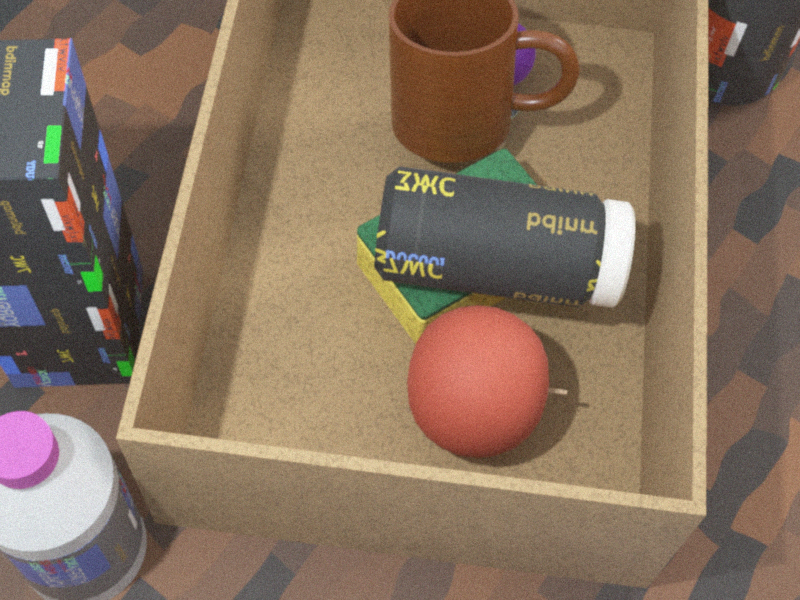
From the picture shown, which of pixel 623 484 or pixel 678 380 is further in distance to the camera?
pixel 623 484

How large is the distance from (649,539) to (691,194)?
17.6 centimetres

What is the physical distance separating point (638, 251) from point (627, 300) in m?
0.035

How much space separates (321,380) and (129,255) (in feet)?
0.414

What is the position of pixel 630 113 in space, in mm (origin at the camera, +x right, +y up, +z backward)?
(147, 119, -772)

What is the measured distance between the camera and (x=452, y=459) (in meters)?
0.657

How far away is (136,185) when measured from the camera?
73.7 centimetres

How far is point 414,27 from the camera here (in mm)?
706

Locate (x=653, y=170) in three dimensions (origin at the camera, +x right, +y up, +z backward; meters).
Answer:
(0.155, 0.079, -0.738)

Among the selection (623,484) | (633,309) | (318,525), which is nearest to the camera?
(318,525)

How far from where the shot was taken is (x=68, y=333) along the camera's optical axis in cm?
61.7

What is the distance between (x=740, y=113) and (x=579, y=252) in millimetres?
231

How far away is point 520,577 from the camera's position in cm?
63.0

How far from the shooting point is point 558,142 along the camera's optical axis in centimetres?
75.9

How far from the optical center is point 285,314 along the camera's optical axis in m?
0.695

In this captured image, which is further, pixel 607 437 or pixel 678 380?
pixel 607 437

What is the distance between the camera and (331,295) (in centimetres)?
70.2
